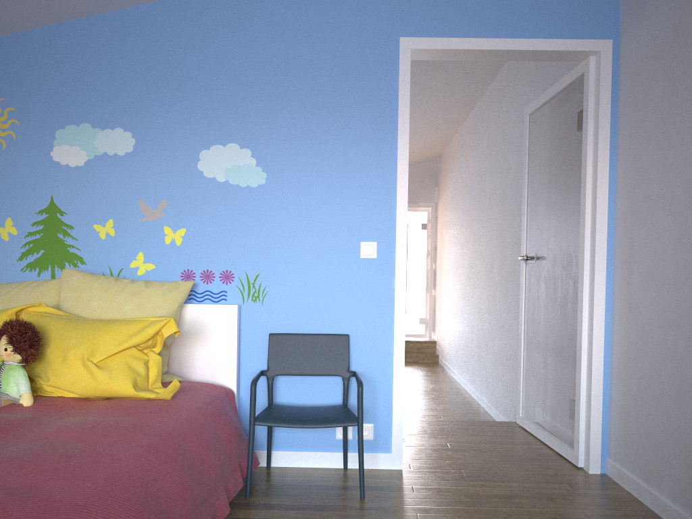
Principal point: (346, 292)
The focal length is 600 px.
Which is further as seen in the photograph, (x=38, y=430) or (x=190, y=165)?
(x=190, y=165)

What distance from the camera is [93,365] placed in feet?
7.35

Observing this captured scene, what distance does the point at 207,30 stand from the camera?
2946mm

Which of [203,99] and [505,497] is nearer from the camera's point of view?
[505,497]

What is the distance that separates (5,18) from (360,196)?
6.13 feet

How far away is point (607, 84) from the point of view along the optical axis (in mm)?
2913

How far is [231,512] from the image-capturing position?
7.86 ft

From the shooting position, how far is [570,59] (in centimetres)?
302

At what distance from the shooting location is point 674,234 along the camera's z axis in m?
2.38

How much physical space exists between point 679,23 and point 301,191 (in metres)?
1.75

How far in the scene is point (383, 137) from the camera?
9.67ft

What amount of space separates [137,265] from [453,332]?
5.33m

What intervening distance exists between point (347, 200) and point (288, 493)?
55.2 inches

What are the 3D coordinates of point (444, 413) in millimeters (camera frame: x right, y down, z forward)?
(904, 1111, 5501)

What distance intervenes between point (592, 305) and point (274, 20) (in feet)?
6.89

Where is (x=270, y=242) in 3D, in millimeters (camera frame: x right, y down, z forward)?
(-374, -249, 2968)

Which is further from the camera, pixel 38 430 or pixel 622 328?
pixel 622 328

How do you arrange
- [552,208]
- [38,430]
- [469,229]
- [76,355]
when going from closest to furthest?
[38,430] → [76,355] → [552,208] → [469,229]

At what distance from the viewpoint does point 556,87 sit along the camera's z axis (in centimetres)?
339

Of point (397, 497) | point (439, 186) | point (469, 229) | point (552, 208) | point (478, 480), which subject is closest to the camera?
point (397, 497)

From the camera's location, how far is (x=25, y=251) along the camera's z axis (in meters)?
2.99

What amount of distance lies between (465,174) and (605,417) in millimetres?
4527

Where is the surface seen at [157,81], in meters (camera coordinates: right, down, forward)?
(-0.93, -1.04, 2.96)
